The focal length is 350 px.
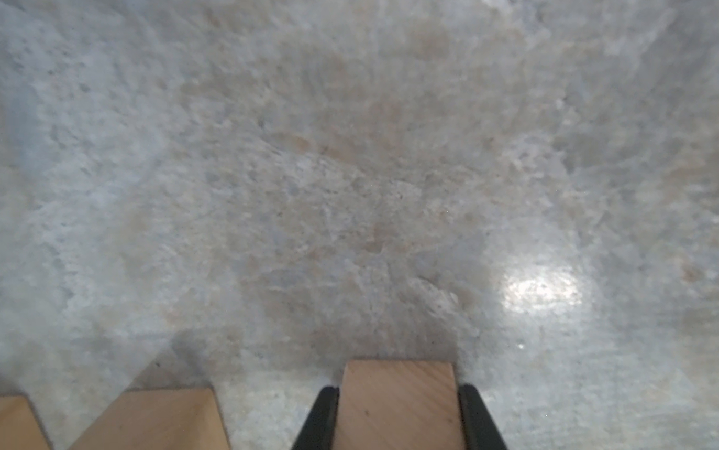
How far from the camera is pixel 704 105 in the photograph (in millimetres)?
69

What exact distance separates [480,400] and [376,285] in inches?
1.44

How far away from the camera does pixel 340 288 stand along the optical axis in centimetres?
9.8

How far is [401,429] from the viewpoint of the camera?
82mm

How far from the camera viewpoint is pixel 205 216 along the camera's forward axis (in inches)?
3.79

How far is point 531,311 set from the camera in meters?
0.091

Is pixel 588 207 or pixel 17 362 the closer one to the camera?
pixel 588 207

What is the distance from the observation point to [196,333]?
4.30 inches

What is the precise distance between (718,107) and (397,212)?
76 mm

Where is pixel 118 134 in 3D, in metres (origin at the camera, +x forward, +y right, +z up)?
(0.092, -0.058, 0.021)

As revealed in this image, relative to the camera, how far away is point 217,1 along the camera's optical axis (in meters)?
0.078

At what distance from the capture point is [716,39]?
2.53 inches

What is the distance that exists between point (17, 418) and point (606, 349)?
0.580 feet

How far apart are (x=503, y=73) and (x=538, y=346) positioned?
2.71 inches

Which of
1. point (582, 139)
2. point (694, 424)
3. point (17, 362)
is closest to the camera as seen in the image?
point (582, 139)

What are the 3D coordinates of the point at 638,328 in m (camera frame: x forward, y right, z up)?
(0.089, 0.075, -0.026)

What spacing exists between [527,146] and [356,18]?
47mm

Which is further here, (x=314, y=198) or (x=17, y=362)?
(x=17, y=362)

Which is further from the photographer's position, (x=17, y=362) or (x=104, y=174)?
(x=17, y=362)

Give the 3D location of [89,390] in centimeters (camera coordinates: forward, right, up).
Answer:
(12.3, -8.3, -4.8)

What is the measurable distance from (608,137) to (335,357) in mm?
89

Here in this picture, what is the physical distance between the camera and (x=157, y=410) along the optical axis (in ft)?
0.360

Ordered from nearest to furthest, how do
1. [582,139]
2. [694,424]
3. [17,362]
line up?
1. [582,139]
2. [694,424]
3. [17,362]
